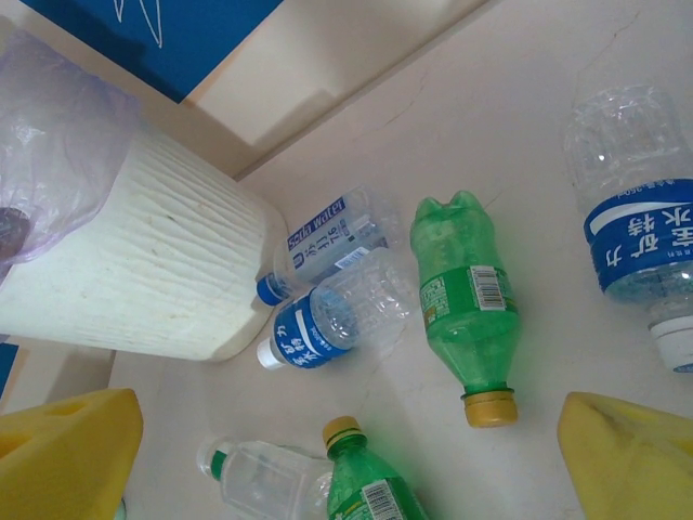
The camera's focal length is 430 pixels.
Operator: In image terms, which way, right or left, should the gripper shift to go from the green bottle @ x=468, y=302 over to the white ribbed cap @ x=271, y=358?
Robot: left
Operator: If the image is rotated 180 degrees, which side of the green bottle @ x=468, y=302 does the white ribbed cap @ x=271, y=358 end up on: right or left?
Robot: right
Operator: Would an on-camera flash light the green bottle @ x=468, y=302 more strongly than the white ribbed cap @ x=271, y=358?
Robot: yes
